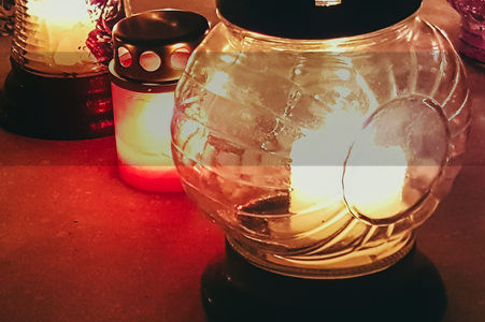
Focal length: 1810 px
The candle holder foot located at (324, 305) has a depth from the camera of 803 mm.
